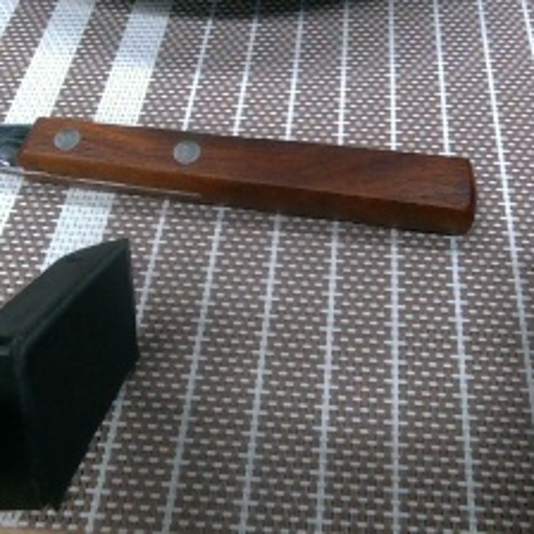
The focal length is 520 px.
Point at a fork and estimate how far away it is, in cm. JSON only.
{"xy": [251, 175], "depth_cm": 11.0}
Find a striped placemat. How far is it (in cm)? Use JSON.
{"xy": [358, 70], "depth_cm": 13.6}
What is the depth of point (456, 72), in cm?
13.5
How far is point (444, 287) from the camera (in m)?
0.106
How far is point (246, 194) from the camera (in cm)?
11.1
